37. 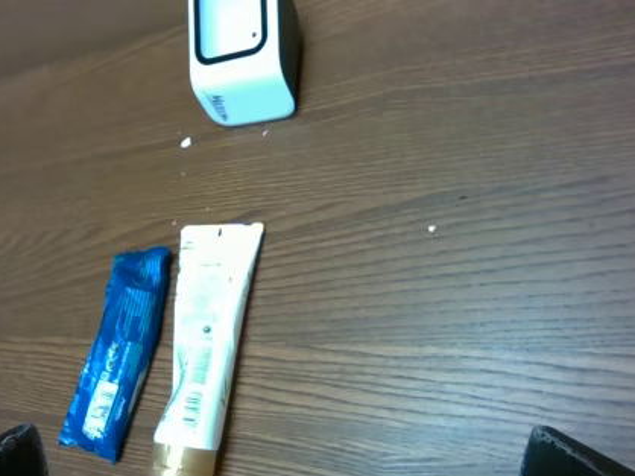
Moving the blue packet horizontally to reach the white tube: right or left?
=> right
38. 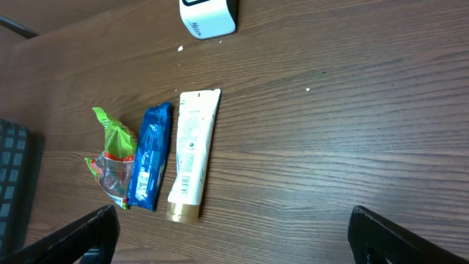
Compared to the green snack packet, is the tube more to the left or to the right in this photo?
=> right
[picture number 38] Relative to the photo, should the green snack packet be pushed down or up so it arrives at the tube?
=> up
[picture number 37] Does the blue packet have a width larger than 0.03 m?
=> yes
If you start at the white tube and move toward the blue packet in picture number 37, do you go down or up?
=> down
